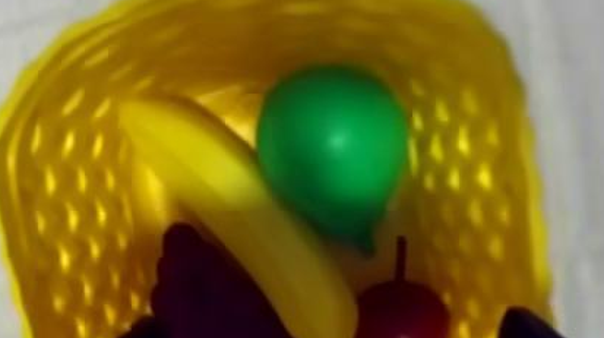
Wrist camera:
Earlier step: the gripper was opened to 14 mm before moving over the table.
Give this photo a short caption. Toy fruit in a yellow basket
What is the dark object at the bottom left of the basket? a bunch of purple grapes
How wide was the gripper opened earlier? 14 mm
How far would I have to move to get from the banana at <237, 223> to the yellow basket at <496, 193> in a straight line? Don't use digits. eleven centimetres
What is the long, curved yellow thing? It is a toy banana.
The banana at <237, 223> is how far from the camera? Don't use digits. twenty-four centimetres
what depth is the point at <572, 139> at
Don't use digits. twenty-eight centimetres
